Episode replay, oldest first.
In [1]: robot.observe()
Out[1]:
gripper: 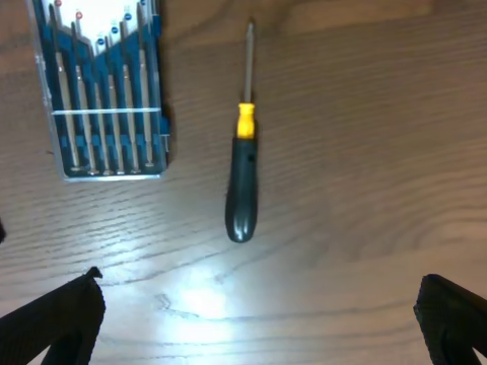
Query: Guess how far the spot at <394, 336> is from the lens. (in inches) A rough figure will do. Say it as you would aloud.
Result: Eleven inches.
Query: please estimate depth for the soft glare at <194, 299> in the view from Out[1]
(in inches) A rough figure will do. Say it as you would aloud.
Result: Eleven inches.
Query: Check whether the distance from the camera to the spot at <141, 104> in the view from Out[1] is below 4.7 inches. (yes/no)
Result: No.
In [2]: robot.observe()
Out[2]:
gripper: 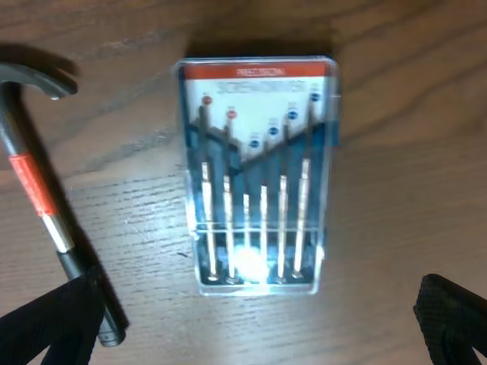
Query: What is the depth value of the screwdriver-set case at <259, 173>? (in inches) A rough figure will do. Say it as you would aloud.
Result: Seven inches.
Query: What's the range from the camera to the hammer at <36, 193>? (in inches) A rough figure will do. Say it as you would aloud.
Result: Seven inches.
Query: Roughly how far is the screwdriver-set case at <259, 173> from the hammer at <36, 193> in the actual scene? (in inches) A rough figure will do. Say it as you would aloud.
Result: Four inches.
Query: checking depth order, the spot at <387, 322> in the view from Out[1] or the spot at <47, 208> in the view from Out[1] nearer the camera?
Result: The spot at <47, 208> in the view from Out[1].
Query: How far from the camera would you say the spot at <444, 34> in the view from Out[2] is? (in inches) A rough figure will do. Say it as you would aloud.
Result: Six inches.
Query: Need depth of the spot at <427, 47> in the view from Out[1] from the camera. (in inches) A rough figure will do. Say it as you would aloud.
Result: Nine inches.
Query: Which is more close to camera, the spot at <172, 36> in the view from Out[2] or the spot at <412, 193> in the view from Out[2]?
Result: The spot at <172, 36> in the view from Out[2].
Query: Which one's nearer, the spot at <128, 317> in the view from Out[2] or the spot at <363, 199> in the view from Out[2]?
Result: The spot at <363, 199> in the view from Out[2].
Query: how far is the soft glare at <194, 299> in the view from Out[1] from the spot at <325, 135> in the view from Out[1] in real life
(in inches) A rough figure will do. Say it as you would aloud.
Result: Seven inches.
